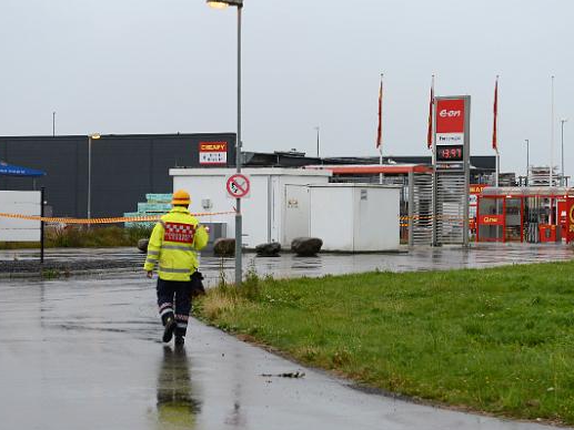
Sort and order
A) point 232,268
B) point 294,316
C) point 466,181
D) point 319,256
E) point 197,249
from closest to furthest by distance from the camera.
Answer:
point 197,249 → point 294,316 → point 232,268 → point 319,256 → point 466,181

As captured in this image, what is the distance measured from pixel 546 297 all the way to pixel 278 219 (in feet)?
82.5

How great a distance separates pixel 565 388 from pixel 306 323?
20.5ft

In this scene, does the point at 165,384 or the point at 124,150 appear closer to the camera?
the point at 165,384

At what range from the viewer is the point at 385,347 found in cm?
1393

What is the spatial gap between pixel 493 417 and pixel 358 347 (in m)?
3.83

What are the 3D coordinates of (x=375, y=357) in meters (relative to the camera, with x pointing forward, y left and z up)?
(13.24, -0.99, -1.60)

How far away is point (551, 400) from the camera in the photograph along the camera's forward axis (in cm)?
1049

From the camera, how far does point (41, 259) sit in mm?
32154

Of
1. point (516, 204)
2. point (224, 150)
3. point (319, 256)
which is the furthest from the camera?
point (224, 150)

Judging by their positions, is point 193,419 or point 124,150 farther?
point 124,150

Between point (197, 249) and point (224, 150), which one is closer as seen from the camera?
point (197, 249)

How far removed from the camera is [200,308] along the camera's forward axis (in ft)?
64.5

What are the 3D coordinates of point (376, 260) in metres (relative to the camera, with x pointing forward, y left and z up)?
(37.13, -2.82, -1.45)

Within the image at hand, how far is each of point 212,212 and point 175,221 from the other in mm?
30186

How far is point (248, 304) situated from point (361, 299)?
218 cm

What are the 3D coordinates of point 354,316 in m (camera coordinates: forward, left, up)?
(17.76, -1.02, -1.53)

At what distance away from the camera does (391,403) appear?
429 inches

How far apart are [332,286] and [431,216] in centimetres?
2802

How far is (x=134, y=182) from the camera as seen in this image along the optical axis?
7926 cm

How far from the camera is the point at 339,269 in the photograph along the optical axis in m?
31.5

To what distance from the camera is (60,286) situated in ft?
82.2

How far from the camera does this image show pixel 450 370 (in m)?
12.2
